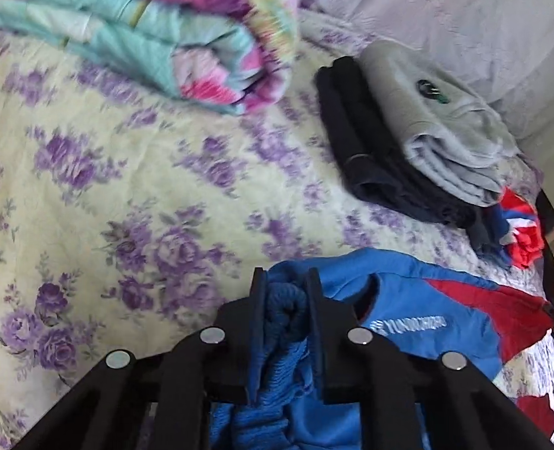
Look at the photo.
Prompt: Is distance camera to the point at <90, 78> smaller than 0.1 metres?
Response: No.

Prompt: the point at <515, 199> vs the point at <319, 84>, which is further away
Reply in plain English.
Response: The point at <515, 199> lies farther out.

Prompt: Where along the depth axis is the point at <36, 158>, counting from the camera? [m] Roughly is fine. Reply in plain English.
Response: The camera is 0.13 metres from the point at <36, 158>.

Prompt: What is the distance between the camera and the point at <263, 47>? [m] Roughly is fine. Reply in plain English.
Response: 0.21 metres from the camera.

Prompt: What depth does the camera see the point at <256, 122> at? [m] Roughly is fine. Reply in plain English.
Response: 0.27 metres, roughly.

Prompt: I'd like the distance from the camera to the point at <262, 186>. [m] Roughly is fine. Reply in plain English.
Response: Approximately 0.23 metres.

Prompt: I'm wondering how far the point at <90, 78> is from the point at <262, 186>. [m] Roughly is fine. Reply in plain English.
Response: roughly 0.16 metres

